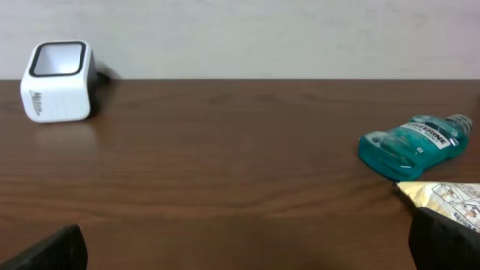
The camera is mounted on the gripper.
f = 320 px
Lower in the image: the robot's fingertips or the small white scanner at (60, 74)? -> the robot's fingertips
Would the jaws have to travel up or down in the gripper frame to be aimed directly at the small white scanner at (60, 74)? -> down
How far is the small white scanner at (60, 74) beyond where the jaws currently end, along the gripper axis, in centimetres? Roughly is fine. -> approx. 36 cm
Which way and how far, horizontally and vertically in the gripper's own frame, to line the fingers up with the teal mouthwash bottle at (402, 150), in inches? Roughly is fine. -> right 7 in, then down 4 in
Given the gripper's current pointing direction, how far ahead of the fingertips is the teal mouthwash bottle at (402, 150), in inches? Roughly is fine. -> approx. 10 in
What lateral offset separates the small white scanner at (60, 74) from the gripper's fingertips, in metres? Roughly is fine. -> left 0.25 m
